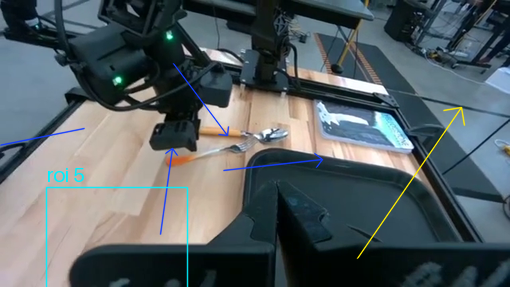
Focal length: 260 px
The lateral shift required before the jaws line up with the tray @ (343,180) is 16.6 centimeters to the right.
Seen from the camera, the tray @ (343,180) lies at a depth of 50.8 centimeters.
